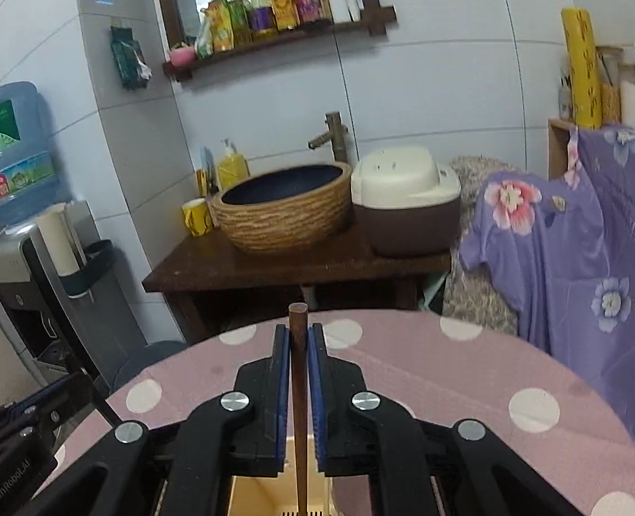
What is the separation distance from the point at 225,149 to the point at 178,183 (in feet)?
0.67

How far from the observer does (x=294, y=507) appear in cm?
27.2

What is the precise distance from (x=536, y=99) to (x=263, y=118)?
0.94 m

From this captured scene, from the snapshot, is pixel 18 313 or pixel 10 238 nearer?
pixel 10 238

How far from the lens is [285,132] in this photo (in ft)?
3.55

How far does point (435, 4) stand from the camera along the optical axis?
31.79 inches

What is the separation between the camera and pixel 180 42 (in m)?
0.92

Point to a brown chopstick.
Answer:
(298, 418)

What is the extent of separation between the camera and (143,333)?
1.06 m

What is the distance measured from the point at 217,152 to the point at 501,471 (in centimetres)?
123.0

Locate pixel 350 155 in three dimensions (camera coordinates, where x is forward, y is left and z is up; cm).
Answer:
(108.6, -11.0, 33.5)

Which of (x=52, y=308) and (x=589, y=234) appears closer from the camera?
(x=589, y=234)

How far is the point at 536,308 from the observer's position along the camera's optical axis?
2.036 feet

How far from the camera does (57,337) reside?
76.8 centimetres

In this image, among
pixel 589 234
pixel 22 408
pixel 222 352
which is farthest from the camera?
pixel 589 234

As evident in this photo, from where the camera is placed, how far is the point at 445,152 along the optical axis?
104.2 centimetres

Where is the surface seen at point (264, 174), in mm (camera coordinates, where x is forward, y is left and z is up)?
(1040, 164, 259)

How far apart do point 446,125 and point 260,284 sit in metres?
0.77
